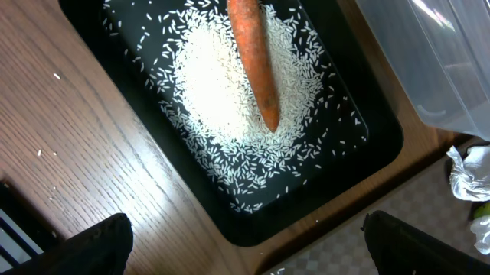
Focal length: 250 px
Prompt: how far ahead of the gripper tips is the carrot along its axis
[inches]
Response: Approx. 6.1 in.

Prompt: What's the forward offset of the black tray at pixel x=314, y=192 from the fingertips along the tool axis? [inches]
Response: Approx. 5.1 in.

Prompt: Is the target, the black tray, left or right of where the fingers are?
Response: Right.

